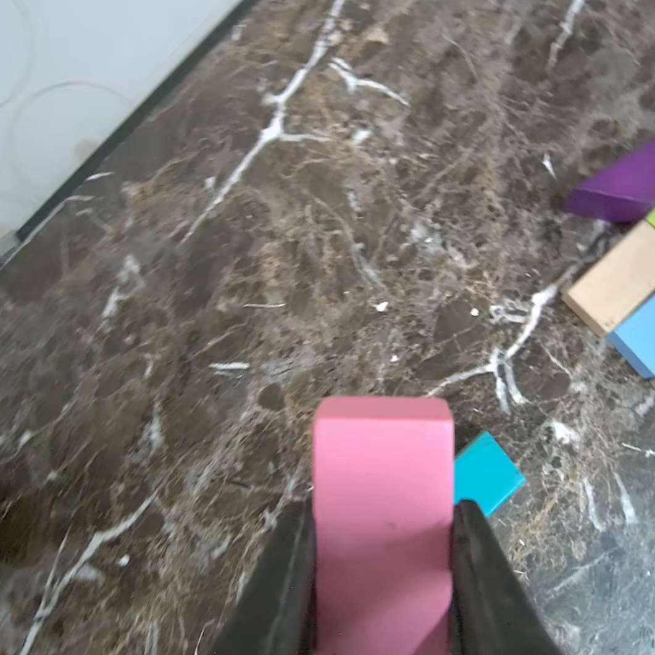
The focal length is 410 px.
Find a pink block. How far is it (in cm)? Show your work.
Location: (383, 457)
Opposite edges: (316, 528), (450, 528)
Apparent size = 450 - 316 = 134 px
Real size ≈ 2.7 cm
Distance from the camera = focal length × real size / apparent size = 410 × 2.7 / 134 = 8.3 cm
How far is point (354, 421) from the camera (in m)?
0.085
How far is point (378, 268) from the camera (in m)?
0.265
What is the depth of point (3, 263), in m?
0.319
